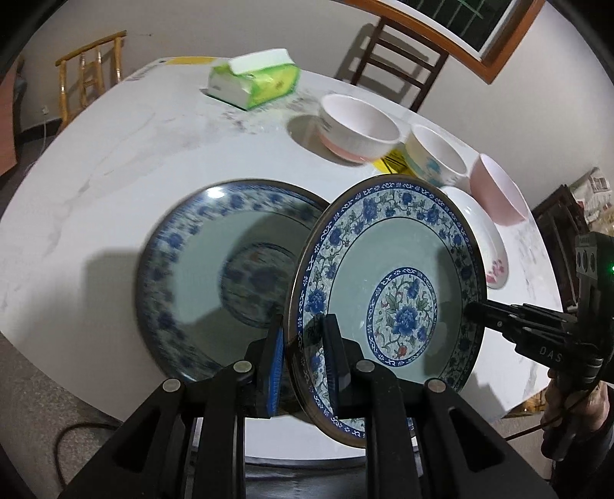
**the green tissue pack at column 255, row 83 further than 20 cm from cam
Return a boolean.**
True

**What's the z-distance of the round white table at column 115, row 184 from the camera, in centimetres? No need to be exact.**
19 cm

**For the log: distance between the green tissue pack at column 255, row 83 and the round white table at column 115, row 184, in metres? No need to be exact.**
0.24 m

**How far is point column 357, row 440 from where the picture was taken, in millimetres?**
111 mm

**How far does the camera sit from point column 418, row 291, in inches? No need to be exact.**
6 in

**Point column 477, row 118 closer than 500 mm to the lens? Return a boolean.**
False

